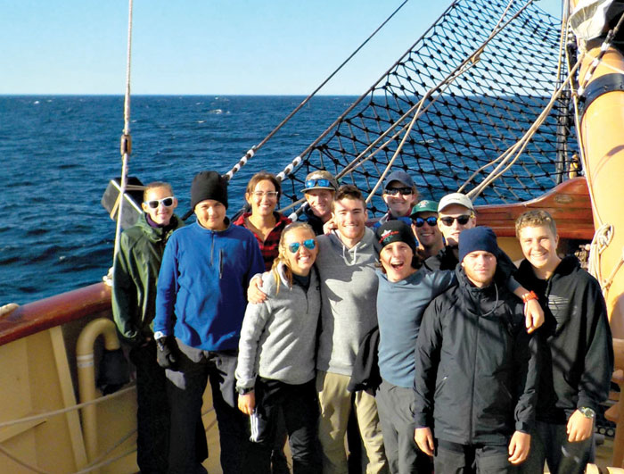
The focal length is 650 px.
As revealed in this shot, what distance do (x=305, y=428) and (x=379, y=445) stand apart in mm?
299

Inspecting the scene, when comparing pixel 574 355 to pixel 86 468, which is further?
pixel 86 468

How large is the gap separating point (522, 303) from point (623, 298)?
73 cm

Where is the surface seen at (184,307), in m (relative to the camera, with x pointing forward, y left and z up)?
(2.65, 0.52, -0.29)

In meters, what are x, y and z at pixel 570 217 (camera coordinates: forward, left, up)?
(4.39, -1.75, 0.13)

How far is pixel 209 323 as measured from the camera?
262cm

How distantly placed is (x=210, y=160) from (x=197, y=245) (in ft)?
77.7

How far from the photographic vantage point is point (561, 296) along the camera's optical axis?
2096mm

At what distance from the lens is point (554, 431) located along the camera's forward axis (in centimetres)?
218

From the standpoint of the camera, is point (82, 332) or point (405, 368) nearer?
point (405, 368)

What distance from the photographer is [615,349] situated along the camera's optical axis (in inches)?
87.2

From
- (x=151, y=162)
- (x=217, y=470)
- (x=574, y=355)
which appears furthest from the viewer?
(x=151, y=162)

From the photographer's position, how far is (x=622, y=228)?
2.88 m

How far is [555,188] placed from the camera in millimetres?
4520

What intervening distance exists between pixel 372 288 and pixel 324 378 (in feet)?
1.31

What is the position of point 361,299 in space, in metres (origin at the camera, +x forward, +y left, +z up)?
(2.46, -0.19, -0.24)

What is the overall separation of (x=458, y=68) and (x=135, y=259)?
11.8 ft

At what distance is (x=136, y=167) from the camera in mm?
23906

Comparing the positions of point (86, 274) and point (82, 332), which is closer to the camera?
point (82, 332)

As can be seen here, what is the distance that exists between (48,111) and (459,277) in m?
85.6

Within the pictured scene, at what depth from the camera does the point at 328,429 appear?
2570 mm

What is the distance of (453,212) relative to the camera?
2520 mm

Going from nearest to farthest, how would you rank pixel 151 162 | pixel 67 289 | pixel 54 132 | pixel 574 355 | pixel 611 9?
pixel 574 355 → pixel 611 9 → pixel 67 289 → pixel 151 162 → pixel 54 132
